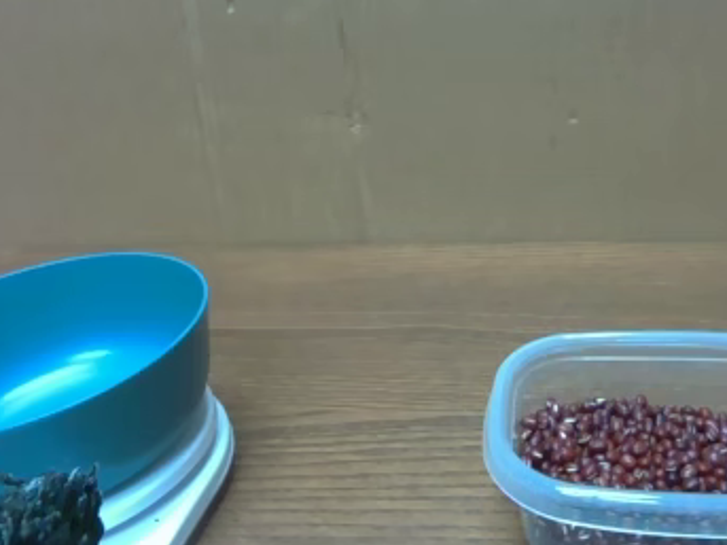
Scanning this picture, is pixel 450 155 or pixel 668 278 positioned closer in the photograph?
pixel 668 278

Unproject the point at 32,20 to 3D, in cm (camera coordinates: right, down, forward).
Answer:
(-30.1, -23.2, 65.8)

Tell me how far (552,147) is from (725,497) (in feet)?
1.330

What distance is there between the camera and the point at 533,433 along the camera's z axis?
12.52 inches

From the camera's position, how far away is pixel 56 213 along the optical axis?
74.4 cm

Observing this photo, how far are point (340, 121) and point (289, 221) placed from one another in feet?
0.376

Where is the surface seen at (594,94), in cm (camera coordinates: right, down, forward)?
(19.5, -15.0, 55.9)

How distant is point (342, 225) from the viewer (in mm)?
670

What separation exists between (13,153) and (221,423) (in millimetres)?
472

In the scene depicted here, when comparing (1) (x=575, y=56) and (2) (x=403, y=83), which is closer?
(1) (x=575, y=56)

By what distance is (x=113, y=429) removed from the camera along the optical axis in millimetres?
306

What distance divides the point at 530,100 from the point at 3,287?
41.3 cm

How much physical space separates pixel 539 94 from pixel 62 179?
0.480m

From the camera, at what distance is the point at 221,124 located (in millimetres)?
655

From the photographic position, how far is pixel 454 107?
1.947 feet

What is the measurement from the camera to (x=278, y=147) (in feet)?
2.138

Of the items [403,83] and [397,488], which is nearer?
[397,488]

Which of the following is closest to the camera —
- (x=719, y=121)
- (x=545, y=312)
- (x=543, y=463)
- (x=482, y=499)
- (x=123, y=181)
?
(x=543, y=463)

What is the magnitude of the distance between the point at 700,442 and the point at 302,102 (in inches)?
17.84

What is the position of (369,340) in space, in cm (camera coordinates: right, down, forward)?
(0.6, 4.9, 50.5)

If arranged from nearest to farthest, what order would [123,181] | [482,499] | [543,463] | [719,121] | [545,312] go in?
[543,463] < [482,499] < [545,312] < [719,121] < [123,181]

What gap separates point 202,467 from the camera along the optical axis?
366 mm

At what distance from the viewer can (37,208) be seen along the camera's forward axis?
29.47 inches
